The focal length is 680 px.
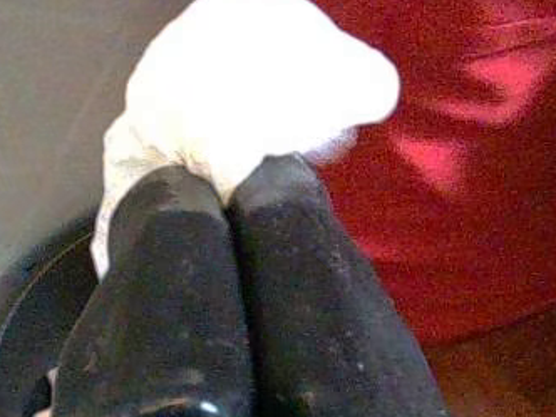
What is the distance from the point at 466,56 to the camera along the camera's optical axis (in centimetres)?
31.8

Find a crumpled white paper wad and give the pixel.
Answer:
(243, 77)

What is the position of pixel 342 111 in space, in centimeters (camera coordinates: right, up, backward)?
(0.8, 1.3, -9.2)

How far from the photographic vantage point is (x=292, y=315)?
59mm

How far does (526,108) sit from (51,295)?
1.068 ft

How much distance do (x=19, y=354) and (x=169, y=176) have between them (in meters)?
0.413

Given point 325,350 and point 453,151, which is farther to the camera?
point 453,151

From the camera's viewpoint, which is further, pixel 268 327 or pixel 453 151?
pixel 453 151

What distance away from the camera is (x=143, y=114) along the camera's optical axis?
0.288 feet

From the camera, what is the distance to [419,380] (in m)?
0.061

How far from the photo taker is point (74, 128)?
38.4cm

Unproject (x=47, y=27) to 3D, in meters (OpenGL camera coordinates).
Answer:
(-0.111, 0.086, -0.319)

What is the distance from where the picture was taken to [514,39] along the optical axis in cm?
31.9

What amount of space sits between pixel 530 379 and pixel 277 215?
0.692 metres

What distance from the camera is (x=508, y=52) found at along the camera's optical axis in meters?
0.328

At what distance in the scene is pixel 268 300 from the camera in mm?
61
